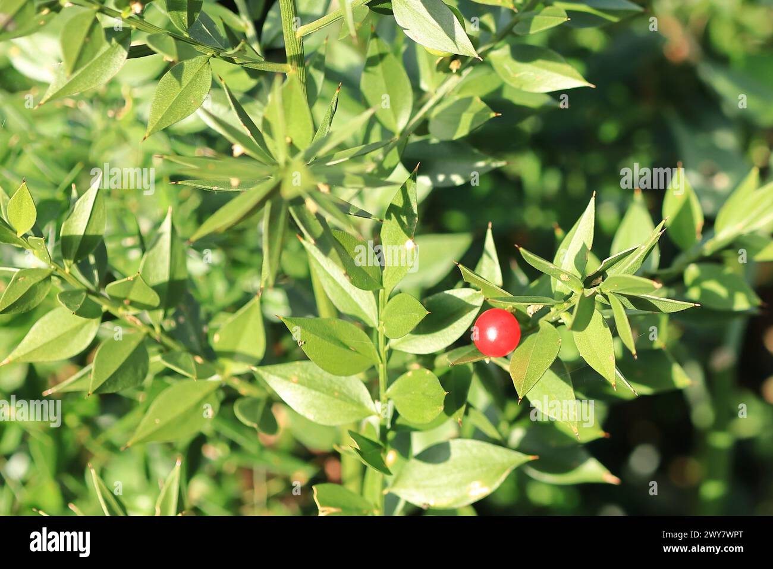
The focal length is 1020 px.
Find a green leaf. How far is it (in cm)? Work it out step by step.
Position in the image: (455, 473)
Edge pixels: (389, 490), (533, 457)
Size in pixels = √((533 - 389)² + (490 - 457)²) = 148 px
Physical size ≈ 3.3 cm
Distance = focal length · physical size / size in pixels = 1020 · 3.3 / 148 = 22.7 cm
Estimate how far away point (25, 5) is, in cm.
18.2
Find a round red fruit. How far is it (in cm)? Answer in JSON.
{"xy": [496, 333], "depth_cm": 20.1}
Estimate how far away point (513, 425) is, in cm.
25.1
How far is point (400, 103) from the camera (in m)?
0.23
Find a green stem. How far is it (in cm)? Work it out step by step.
Position in the image: (382, 386)
Edge pixels: (382, 288), (382, 515)
Size in pixels = 515 - 288 = 227 px
Physical size ≈ 4.9 cm
Distance = focal length · physical size / size in pixels = 1020 · 4.9 / 227 = 22.0 cm
